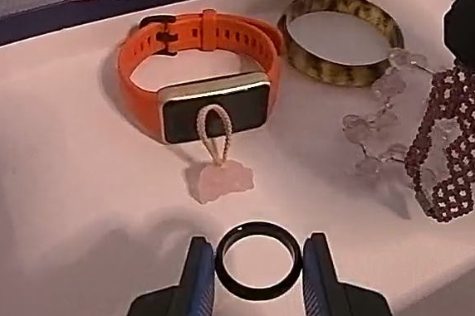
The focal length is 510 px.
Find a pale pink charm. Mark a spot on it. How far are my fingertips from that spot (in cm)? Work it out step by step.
Where the fingertips would meet: at (254, 255), depth ~ 13.1 cm
Pale pink charm: at (215, 180), depth ~ 18.3 cm
Forward = object depth - fingertip depth = 18.3 - 13.1 = 5.2 cm
Right of the fingertips ~ -1.4 cm
Down from the fingertips ~ -1.4 cm
Distance = sqrt(forward**2 + right**2 + down**2) = sqrt(5.2**2 + (-1.4)**2 + (-1.4)**2) = 5.6 cm
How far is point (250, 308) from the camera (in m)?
0.15
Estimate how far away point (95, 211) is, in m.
0.17
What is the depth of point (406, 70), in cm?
21.7
